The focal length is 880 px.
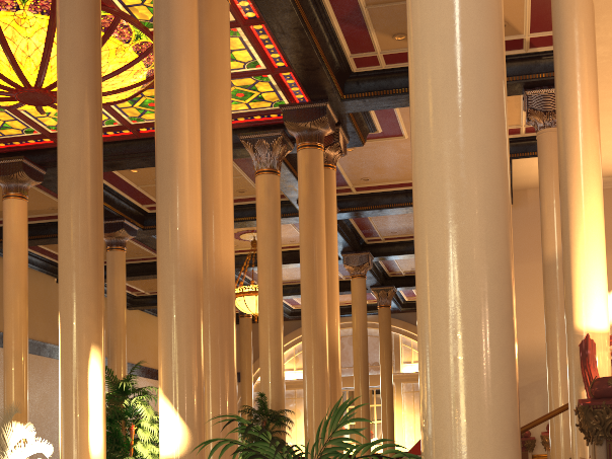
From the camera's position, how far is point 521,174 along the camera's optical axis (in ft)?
54.3

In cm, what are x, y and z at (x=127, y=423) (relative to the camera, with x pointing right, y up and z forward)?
(-153, -166, 757)

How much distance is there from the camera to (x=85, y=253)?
721 cm

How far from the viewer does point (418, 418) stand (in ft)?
90.4

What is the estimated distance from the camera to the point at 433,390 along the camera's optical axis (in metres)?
2.95

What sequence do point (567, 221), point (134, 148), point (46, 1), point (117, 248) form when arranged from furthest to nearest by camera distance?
point (117, 248) > point (134, 148) > point (46, 1) > point (567, 221)

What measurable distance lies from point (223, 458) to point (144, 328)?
20.4m

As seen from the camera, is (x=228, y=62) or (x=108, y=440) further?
(x=228, y=62)

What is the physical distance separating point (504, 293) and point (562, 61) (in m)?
5.03

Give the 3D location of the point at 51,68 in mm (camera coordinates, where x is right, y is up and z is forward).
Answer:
(-2846, 1723, 10640)

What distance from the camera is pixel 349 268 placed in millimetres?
20255

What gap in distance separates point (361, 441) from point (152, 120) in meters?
9.13

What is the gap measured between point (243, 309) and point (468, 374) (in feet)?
54.0

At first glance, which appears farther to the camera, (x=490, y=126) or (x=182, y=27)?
(x=182, y=27)

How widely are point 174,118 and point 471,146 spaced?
4506 millimetres

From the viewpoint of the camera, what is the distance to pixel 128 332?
26.2 meters

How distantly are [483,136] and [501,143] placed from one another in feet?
0.26

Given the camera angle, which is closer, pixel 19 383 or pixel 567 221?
pixel 567 221

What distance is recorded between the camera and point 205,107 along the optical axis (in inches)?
321

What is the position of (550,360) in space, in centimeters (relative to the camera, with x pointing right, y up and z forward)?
(316, -165, 1107)

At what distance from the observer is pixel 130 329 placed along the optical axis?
26.3 meters

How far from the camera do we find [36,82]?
35.5 feet

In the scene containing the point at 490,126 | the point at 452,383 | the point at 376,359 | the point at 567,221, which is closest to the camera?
the point at 452,383
